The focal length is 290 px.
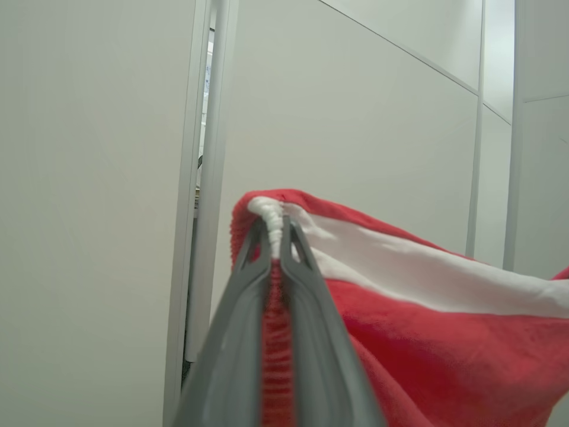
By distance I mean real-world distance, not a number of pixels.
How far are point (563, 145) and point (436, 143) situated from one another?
537 mm

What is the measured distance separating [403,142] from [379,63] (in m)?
0.223

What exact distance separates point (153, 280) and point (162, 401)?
0.209 m

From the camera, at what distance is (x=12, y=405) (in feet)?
1.225

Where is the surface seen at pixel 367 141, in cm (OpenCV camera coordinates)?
(21.4, -18.5, 73.8)

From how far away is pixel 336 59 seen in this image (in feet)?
2.180

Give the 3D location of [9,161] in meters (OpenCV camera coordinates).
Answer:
(-0.361, -0.069, 0.364)

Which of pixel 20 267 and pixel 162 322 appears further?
pixel 162 322

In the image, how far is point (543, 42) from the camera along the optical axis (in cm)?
99.6

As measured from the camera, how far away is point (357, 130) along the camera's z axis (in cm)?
71.6

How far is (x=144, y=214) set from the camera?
46.3 centimetres

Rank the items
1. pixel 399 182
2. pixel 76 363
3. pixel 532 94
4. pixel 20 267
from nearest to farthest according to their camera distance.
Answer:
pixel 20 267
pixel 76 363
pixel 399 182
pixel 532 94

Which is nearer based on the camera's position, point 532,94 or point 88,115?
point 88,115

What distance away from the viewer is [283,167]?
1.973ft

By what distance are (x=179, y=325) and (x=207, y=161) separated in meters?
0.291

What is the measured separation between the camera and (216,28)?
511mm

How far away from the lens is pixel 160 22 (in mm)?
458

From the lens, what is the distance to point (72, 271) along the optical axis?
410mm

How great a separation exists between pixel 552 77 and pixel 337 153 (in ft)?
3.196

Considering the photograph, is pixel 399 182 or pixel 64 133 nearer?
pixel 64 133

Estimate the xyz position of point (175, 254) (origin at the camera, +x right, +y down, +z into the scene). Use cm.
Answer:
(-18.5, 6.9, 49.4)

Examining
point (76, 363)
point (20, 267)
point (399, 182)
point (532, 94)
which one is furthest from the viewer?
point (532, 94)

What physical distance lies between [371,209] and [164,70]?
56.2 cm
